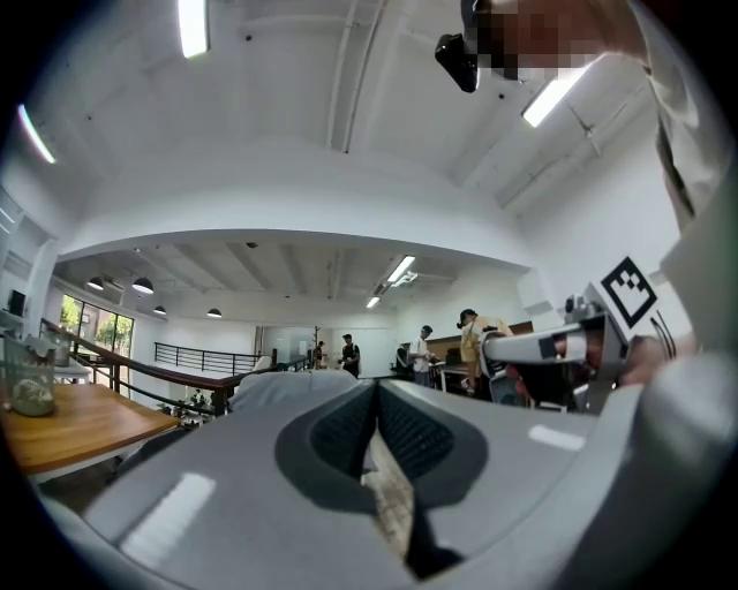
Find the distance between point (495, 178) and the camera. 6.9ft
Depth reading at point (379, 190)? 5.8ft
what depth is point (412, 211) at 5.9ft
